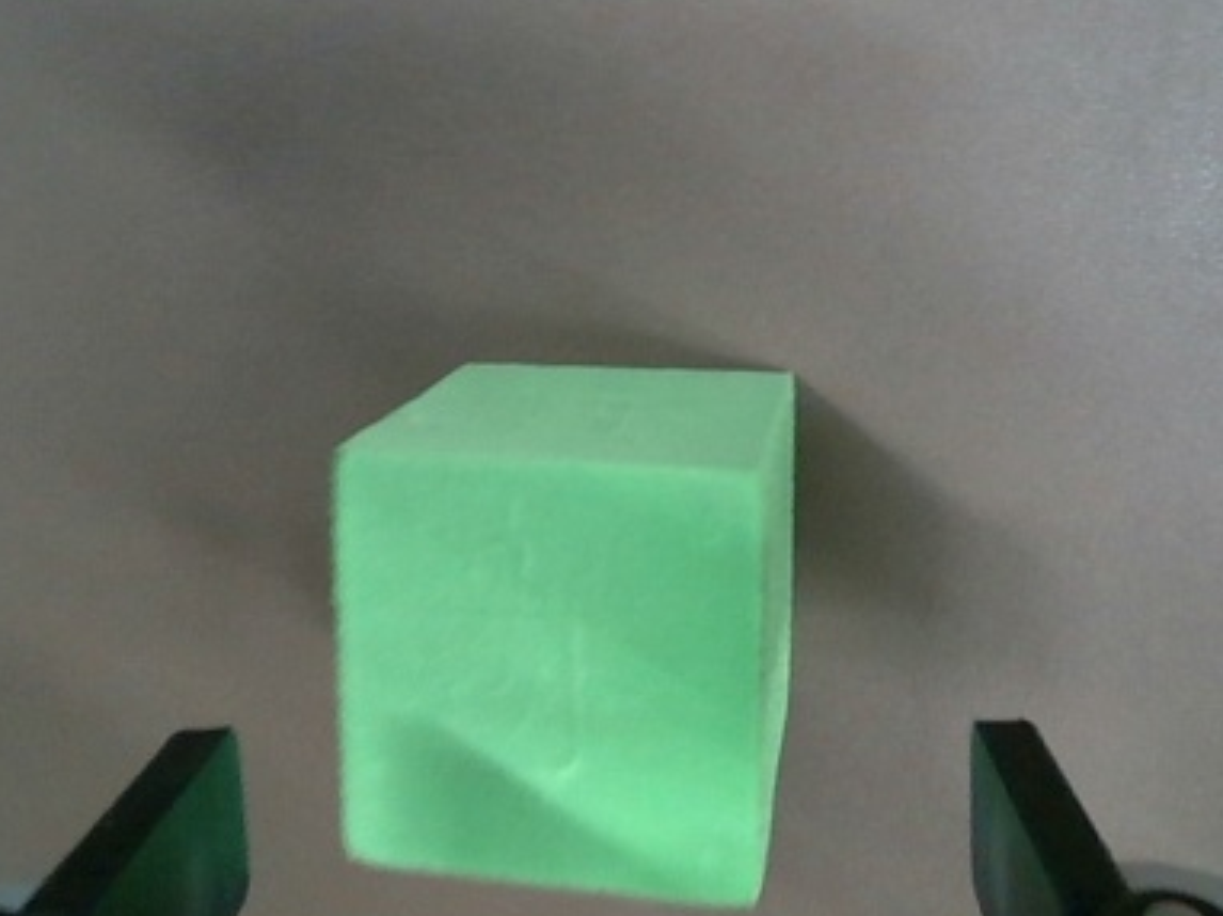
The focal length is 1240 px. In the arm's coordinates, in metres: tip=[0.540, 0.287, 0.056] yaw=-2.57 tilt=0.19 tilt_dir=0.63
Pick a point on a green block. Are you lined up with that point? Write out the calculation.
Green block: at (561, 533)
Spot straight below the gripper: (611, 741)
Offset right in the picture ≈ -0.005 m
Offset up in the picture ≈ 0.029 m
Picture right, in the arm's axes = (cos(yaw), sin(yaw)) = (cos(-2.57), sin(-2.57)) = (-0.841, -0.541)
Picture up, in the arm's axes = (-sin(yaw), cos(yaw)) = (0.541, -0.841)
Move = offset right · picture right + offset up · picture up = -0.005 · (-0.841, -0.541) + 0.029 · (0.541, -0.841) = (0.020, -0.022) m
Goal = tip + move = (0.540, 0.287) + (0.020, -0.022) = (0.560, 0.265) m
Length of the move = √(0.020² + (-0.022)²) = 0.030 m
Lined up (within 0.02 m)? 0.030 ≥ 0.02, so no
